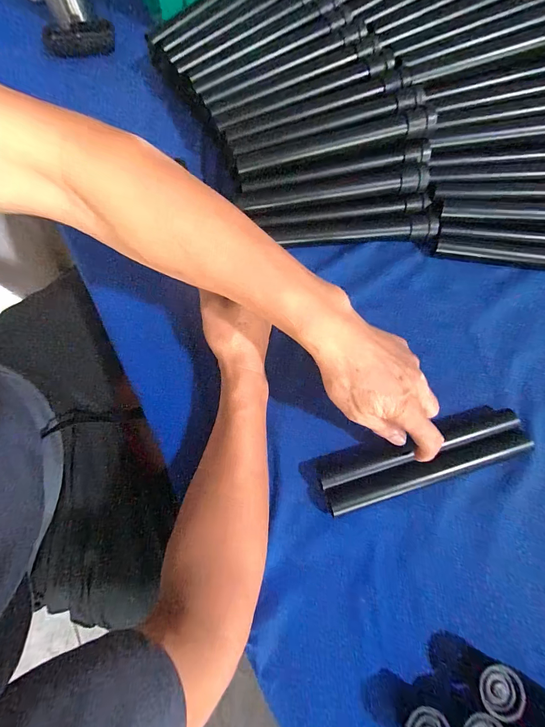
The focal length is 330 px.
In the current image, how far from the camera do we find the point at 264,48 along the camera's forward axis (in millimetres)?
453

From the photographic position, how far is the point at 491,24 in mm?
431

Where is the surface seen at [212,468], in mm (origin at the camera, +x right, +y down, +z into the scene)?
(-56, 97, 300)

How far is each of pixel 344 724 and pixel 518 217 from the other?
22.14 inches

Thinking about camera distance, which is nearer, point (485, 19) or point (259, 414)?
point (259, 414)

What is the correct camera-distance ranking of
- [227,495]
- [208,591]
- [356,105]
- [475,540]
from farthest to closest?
[356,105], [475,540], [227,495], [208,591]

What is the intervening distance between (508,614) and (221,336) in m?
0.364

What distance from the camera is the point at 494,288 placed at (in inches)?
16.61

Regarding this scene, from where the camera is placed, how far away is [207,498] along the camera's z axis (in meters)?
0.291

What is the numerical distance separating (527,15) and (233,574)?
74.2 centimetres

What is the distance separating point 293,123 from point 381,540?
49.7cm

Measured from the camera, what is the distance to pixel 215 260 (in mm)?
238

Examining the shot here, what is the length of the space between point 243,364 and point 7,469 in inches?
8.41

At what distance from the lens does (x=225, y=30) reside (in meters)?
0.466

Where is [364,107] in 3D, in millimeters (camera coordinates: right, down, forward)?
(116, -324, 412)

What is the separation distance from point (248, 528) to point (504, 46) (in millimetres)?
659

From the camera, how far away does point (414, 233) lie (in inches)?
16.72

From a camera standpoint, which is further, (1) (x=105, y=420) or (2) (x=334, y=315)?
(1) (x=105, y=420)

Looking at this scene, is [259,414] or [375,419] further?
[259,414]

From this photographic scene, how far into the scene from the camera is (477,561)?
31.5cm

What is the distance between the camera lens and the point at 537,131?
41.6 centimetres

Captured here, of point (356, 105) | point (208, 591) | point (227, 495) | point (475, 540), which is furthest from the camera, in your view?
point (356, 105)

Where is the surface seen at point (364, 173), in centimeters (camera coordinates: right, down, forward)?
(11.9, -24.4, 41.9)
